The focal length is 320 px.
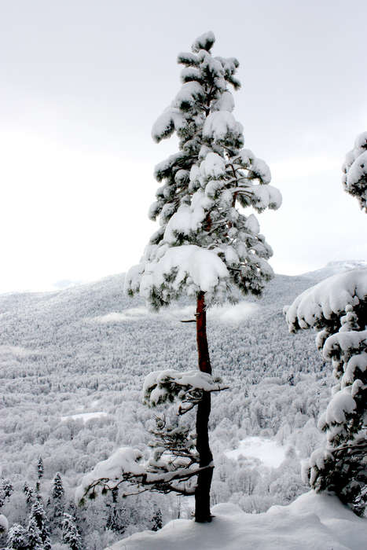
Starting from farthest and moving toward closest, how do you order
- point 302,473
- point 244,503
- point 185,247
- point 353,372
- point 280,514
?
point 244,503 → point 302,473 → point 280,514 → point 185,247 → point 353,372

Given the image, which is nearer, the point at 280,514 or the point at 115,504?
the point at 280,514

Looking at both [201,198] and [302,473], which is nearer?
[201,198]

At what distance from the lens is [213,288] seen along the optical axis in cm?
585

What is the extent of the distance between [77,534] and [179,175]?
57.8 m

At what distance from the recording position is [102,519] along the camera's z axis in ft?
220

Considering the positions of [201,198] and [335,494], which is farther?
[335,494]

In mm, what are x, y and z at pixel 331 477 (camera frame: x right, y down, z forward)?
(3725, 5103, 8109)

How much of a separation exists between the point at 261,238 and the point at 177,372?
3703 millimetres

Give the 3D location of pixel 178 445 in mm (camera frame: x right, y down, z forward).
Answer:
(-102, 3681, 6926)

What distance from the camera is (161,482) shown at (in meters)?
6.43

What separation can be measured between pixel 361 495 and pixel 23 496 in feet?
266

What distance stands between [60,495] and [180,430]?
261 feet

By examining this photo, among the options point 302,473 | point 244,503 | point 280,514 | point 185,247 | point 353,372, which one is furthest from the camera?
point 244,503

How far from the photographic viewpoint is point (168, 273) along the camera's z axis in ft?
19.8

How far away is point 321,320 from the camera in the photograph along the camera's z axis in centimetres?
598

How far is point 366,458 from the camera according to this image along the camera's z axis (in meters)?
8.00

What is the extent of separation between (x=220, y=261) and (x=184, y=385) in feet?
8.68

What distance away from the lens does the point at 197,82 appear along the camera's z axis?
7188mm

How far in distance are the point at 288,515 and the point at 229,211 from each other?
23.2ft

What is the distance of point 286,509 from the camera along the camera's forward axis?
7762 mm

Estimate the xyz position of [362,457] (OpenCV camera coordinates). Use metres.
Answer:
(4.39, 4.48, 7.88)

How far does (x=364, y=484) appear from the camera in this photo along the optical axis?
812 centimetres
